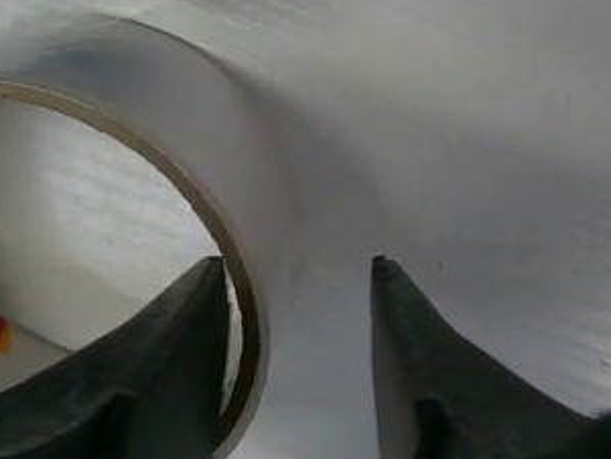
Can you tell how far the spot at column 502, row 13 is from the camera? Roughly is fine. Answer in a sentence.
The depth of the spot at column 502, row 13 is 15 cm.
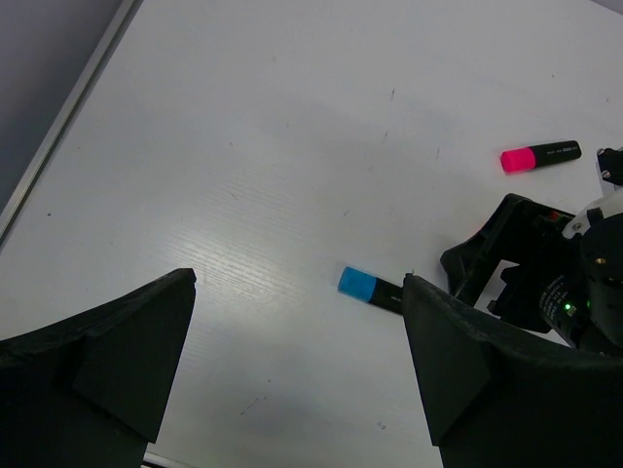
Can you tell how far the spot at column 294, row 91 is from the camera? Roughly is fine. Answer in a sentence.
The depth of the spot at column 294, row 91 is 42 cm.
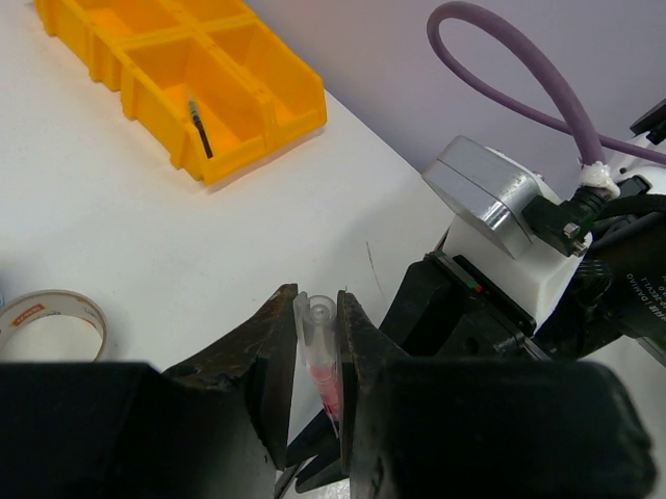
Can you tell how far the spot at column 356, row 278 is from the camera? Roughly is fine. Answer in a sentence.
The depth of the spot at column 356, row 278 is 54 cm.
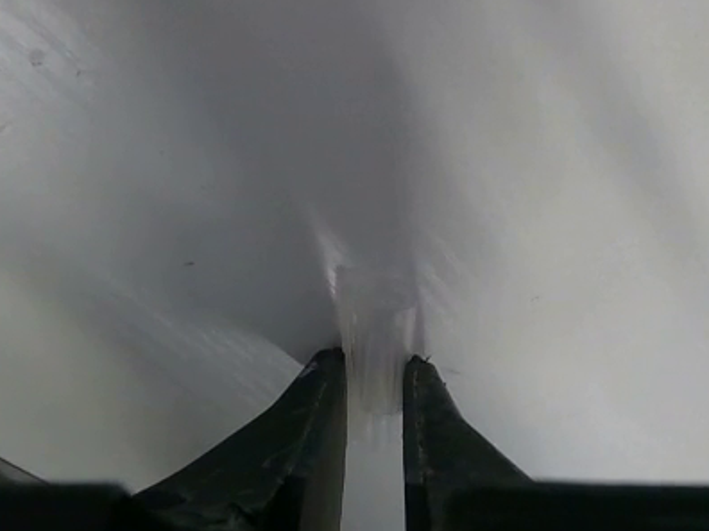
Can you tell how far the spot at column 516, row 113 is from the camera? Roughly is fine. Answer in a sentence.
The depth of the spot at column 516, row 113 is 12 cm.
